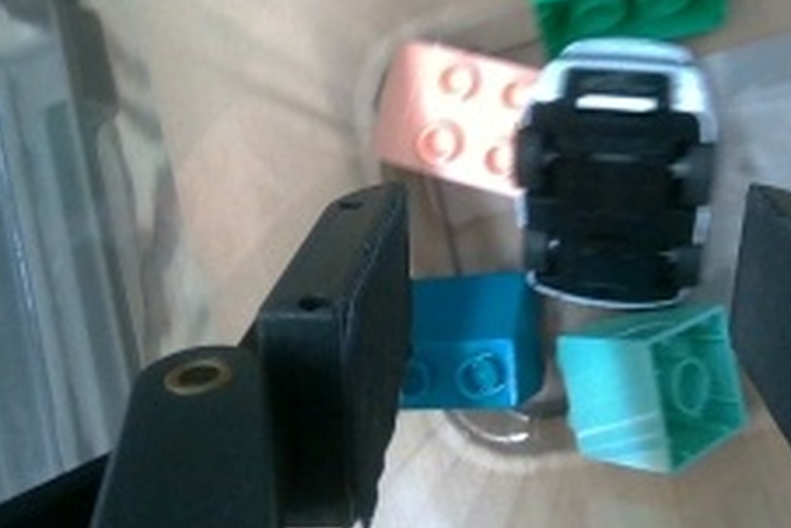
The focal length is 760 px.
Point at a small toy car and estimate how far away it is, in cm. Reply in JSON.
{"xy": [617, 138], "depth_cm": 15.9}
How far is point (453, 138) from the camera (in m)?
0.188
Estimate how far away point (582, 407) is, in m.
0.177
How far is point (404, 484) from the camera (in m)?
0.212
